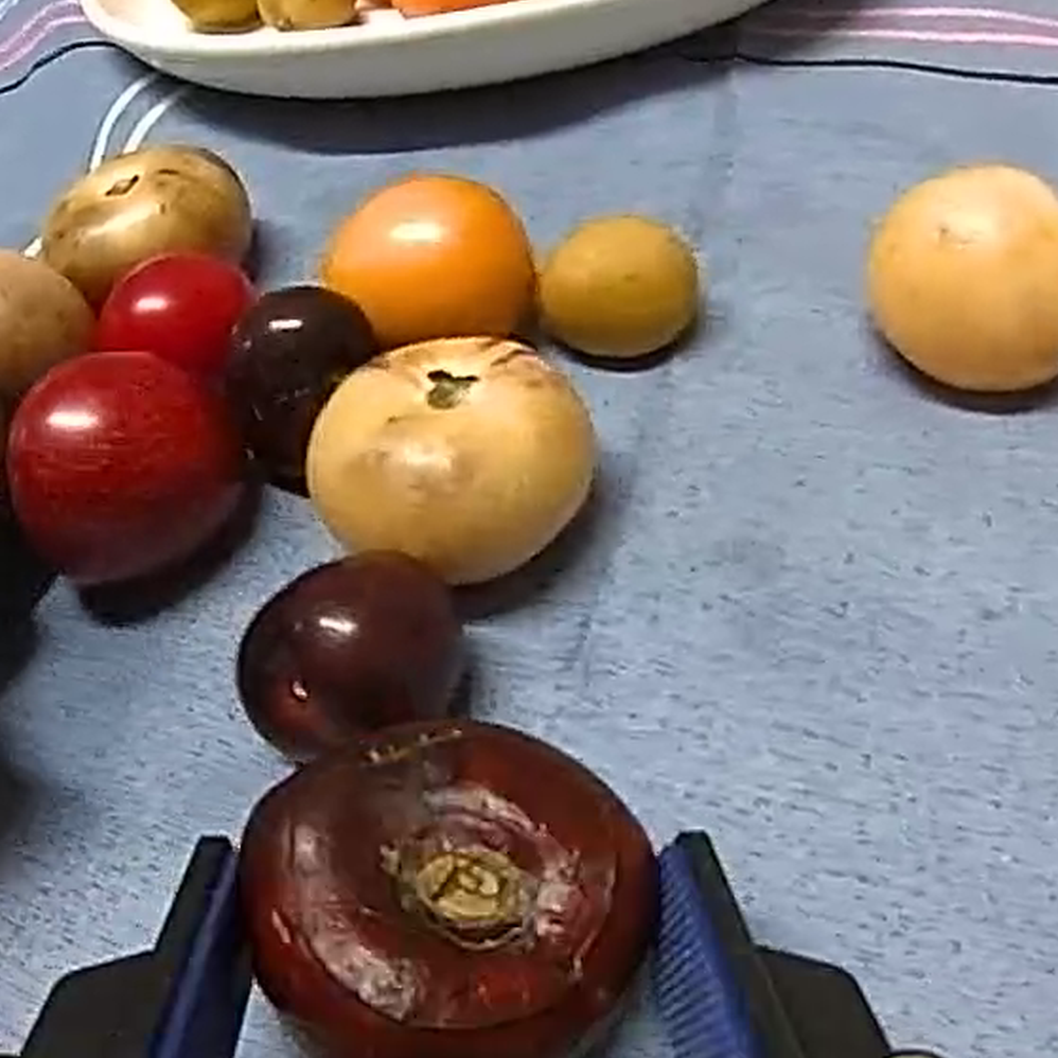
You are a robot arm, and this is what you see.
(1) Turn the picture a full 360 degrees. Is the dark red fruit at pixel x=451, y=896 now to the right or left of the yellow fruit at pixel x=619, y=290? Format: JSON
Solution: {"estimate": "left"}
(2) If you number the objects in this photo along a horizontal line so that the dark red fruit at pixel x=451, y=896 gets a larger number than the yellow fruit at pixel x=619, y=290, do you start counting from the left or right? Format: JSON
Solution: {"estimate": "right"}
